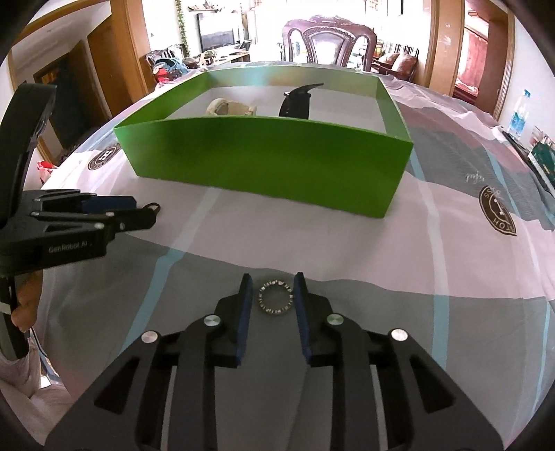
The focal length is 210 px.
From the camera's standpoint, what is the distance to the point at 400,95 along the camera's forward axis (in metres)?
0.378

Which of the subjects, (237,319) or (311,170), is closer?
(237,319)

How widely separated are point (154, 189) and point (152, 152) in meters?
0.042

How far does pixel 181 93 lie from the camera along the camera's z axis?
0.813 ft

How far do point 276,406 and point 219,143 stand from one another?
0.179 meters

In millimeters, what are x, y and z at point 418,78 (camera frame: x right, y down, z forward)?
(1511, -1550, 1456)

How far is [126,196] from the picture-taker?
0.173 meters

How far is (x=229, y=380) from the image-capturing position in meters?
0.097

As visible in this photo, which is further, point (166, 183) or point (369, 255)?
point (166, 183)

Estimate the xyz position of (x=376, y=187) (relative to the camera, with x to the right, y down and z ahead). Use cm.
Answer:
(7.3, -2.7, 13.8)

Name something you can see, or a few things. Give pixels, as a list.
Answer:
- round beaded bracelet (276, 298)

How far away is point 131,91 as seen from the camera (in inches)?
88.83

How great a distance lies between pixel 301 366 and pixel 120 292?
14.3 cm

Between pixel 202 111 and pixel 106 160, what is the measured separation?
19.0cm

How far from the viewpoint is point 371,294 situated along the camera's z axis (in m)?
0.123

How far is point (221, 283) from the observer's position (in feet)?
0.446

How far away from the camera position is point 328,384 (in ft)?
0.304

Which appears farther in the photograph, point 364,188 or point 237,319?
point 364,188
